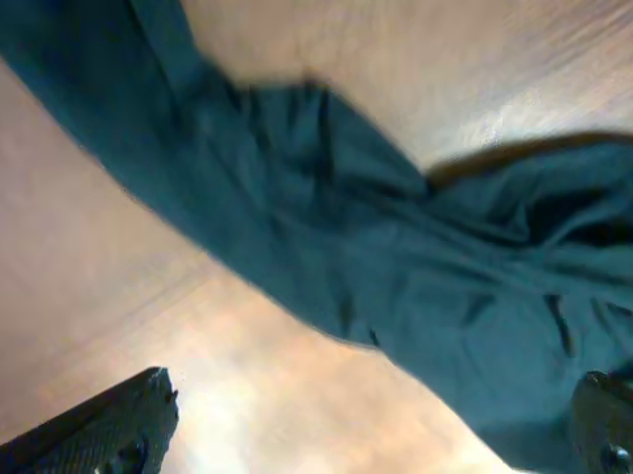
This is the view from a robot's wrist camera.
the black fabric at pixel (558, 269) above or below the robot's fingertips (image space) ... above
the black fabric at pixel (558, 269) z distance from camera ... 11.4 inches
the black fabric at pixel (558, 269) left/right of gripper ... right
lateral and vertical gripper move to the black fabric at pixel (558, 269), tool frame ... right by 4.9 inches; down by 2.7 inches
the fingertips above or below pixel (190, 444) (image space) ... above
